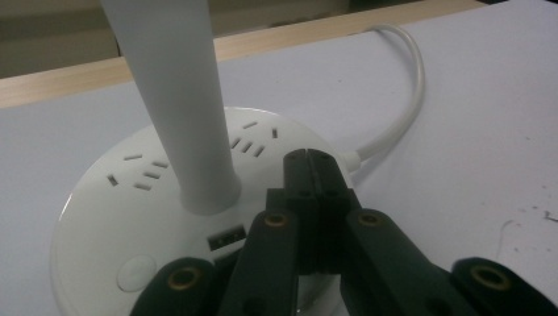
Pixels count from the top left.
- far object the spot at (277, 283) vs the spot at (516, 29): the spot at (516, 29)
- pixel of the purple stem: no purple stem in view
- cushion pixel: can't see any cushion
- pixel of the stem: (178, 99)
